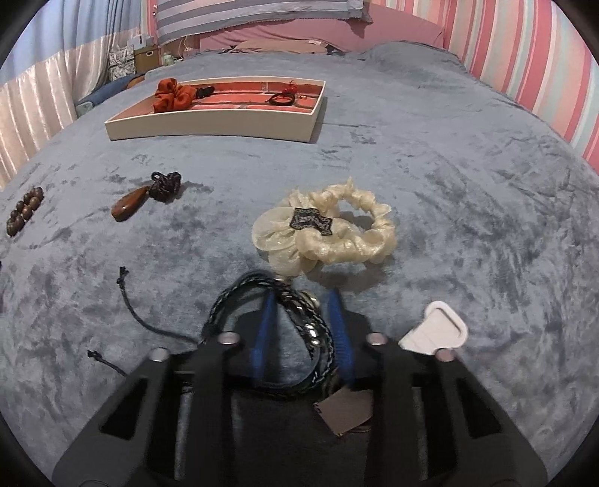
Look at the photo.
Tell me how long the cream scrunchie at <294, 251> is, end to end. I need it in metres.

0.086m, roughly.

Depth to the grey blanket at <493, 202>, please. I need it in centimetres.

Estimated at 19.9cm.

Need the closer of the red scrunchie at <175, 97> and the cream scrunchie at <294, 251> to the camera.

The cream scrunchie is closest.

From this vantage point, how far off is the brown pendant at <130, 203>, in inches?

I'd estimate 5.9in.

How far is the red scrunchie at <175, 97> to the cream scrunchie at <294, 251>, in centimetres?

37.6cm

